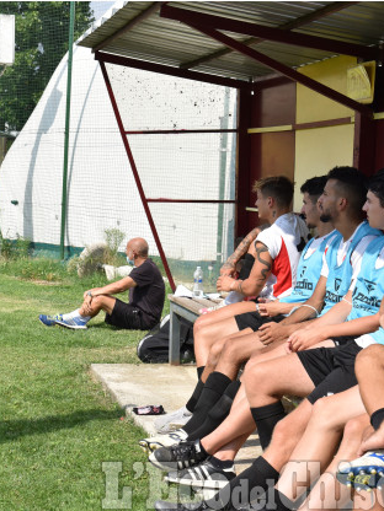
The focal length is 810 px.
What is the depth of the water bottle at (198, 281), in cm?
766.4
